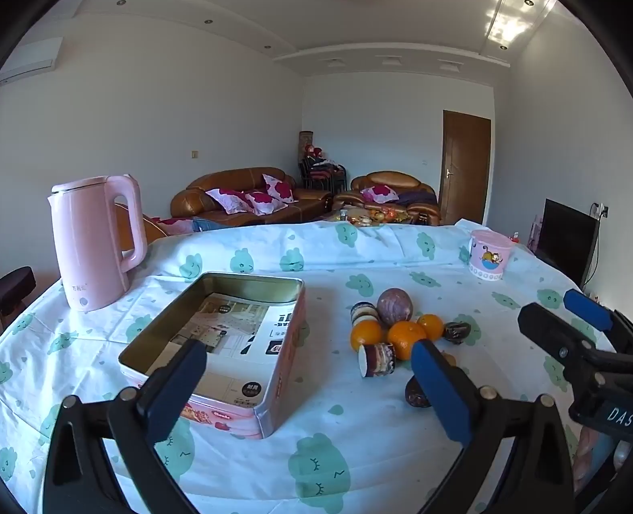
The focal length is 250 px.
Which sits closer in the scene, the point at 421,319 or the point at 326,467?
the point at 326,467

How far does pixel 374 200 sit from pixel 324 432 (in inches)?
132.47

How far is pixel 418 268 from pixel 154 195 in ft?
8.023

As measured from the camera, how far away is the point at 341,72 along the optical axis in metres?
3.624

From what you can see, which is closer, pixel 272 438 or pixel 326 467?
pixel 326 467

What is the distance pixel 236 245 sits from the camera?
17.18 inches

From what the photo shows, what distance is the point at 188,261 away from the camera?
41.2 cm

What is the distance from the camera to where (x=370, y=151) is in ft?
13.039

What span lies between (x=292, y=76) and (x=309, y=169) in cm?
194.0

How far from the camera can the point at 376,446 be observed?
0.148m

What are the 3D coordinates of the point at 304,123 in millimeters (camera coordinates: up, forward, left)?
(2579, 4238, 219)

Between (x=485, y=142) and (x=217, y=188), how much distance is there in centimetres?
421.3

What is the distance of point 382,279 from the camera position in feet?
1.366

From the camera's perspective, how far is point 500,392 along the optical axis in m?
0.177

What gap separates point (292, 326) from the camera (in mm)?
236

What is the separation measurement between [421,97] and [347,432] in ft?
15.291

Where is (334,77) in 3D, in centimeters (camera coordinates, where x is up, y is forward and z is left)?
(338.0, 370.3, -36.9)

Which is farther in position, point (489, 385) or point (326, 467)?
point (489, 385)

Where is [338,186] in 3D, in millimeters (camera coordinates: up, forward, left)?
(1190, 3999, -367)

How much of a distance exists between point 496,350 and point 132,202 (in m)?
0.573

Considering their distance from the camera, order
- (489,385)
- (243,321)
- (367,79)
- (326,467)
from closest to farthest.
(326,467), (489,385), (243,321), (367,79)

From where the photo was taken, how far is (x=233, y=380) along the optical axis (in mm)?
208

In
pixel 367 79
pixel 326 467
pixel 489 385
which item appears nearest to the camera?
pixel 326 467
